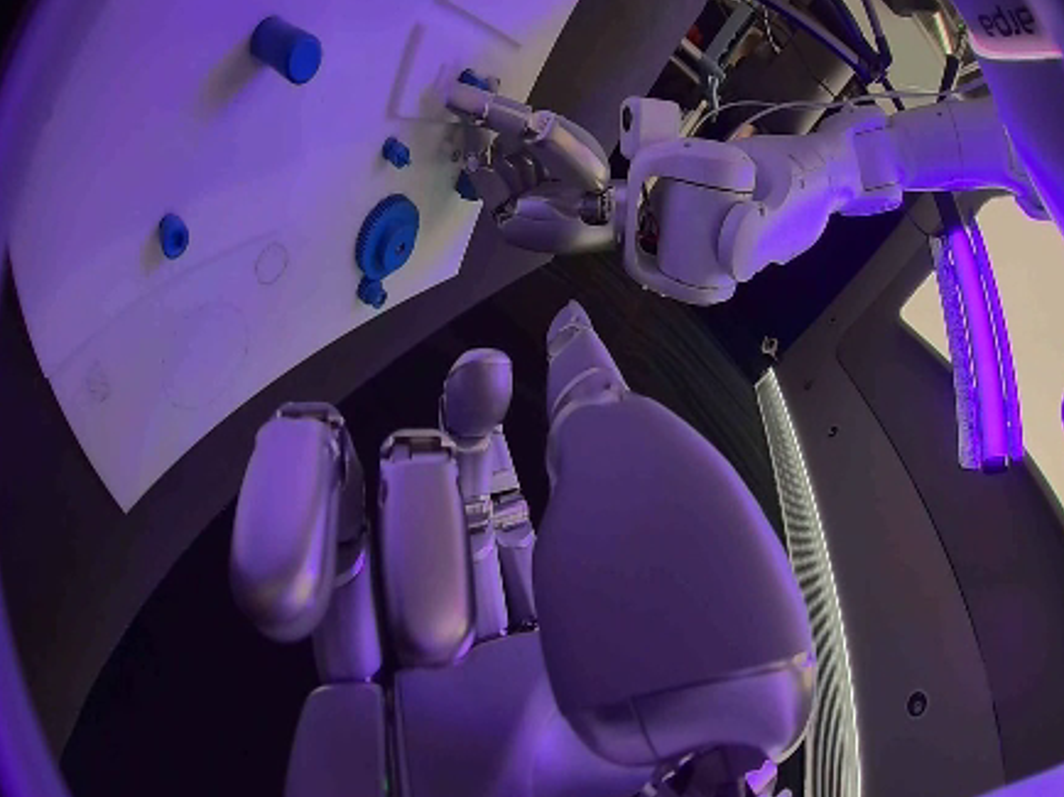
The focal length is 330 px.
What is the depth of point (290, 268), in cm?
16.0
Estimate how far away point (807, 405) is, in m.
2.016
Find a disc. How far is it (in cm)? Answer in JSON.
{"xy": [386, 234], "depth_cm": 21.3}
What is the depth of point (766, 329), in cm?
250.7
